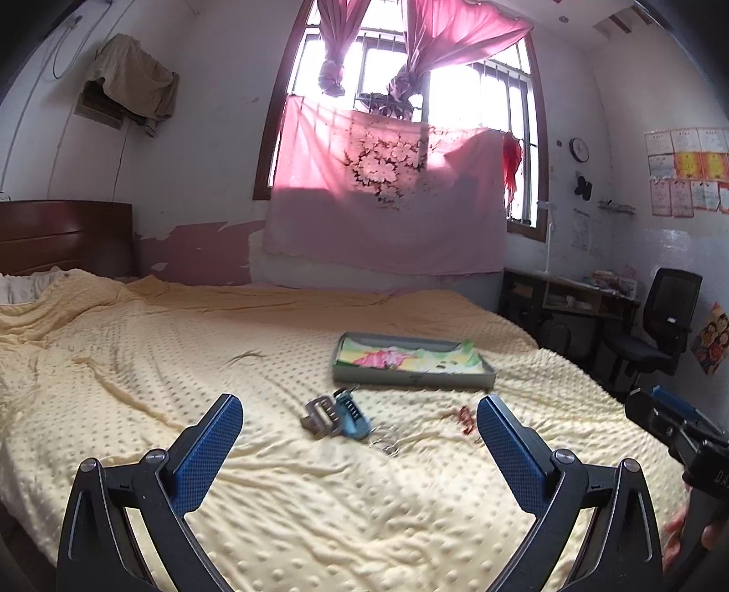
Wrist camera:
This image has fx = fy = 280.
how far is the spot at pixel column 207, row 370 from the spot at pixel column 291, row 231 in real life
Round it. 1.1 metres
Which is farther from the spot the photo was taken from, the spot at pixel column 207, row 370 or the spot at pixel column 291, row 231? The spot at pixel column 291, row 231
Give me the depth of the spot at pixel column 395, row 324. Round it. 1.2 metres
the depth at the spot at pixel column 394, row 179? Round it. 1.4 metres
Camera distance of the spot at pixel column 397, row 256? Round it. 1.5 metres
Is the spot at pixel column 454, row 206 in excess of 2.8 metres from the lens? No
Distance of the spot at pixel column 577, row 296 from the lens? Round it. 1.3 metres
